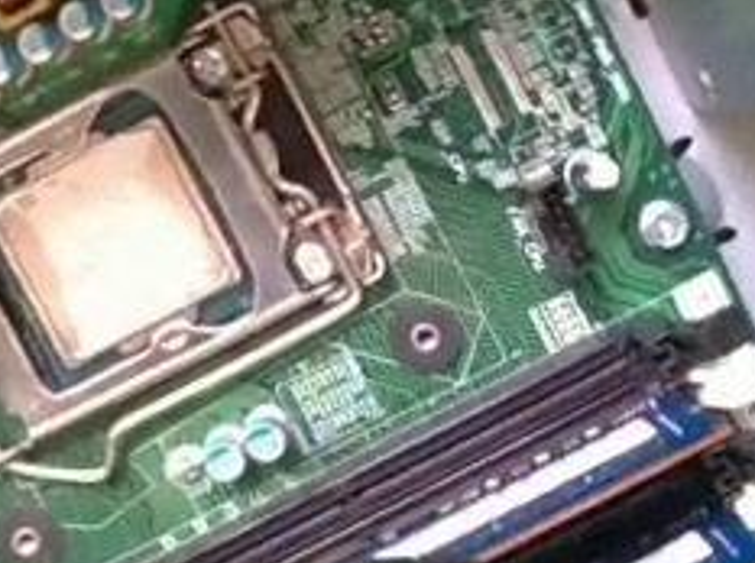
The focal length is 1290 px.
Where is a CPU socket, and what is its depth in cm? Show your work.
Position in the image: (163, 234)
Opposite edges: (52, 117), (208, 387)
Size in pixels = √((208 - 52)² + (387 - 117)²) = 312 px
Real size ≈ 5.0 cm
Depth = focal length · real size / size in pixels = 1290 · 5.0 / 312 = 20.7 cm
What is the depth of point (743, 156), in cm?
22.1
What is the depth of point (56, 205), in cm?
20.5
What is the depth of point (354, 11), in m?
0.209
